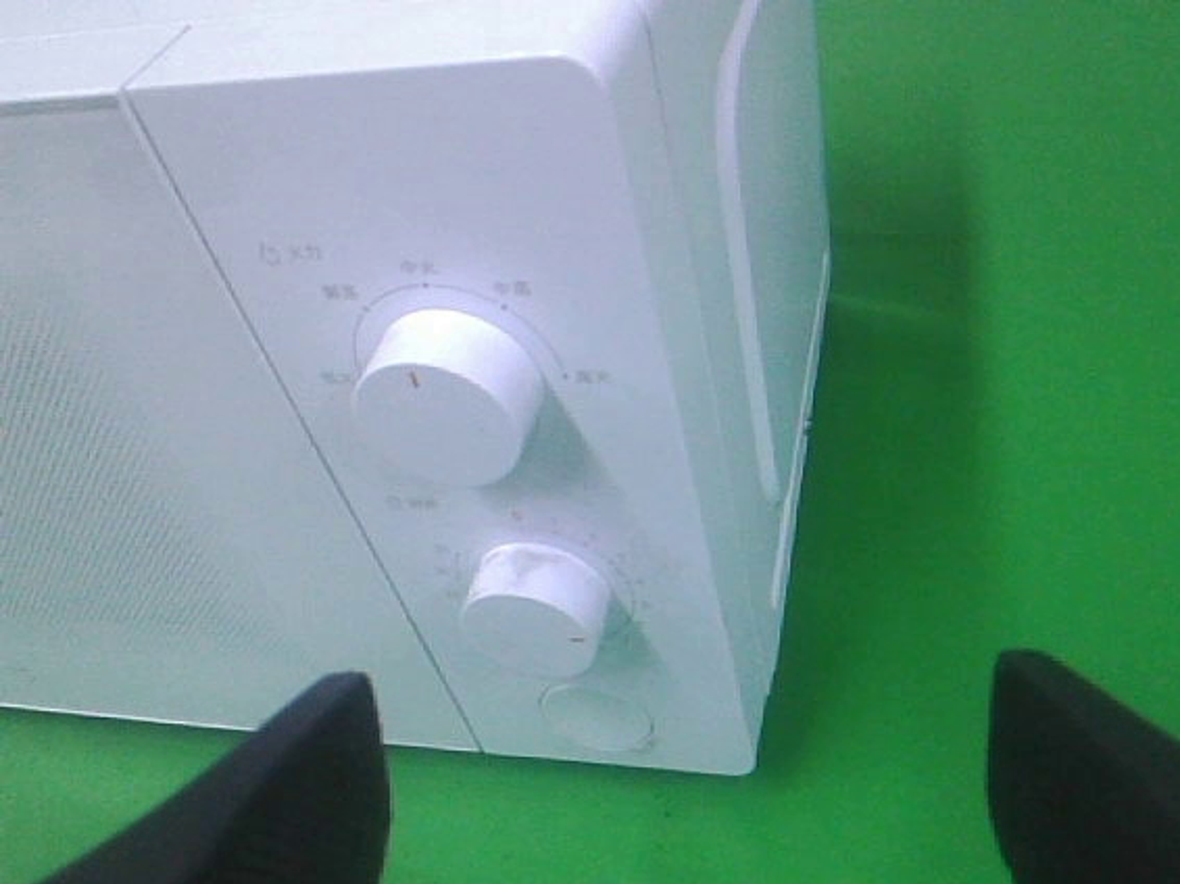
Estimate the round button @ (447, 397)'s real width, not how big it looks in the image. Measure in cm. Just about 3.4cm.
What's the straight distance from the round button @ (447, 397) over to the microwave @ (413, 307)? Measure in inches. About 0.8in, straight-line.
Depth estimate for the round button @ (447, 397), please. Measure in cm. Looks like 20.7cm.
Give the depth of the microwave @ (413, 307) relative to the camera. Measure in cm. Close to 21.1cm.
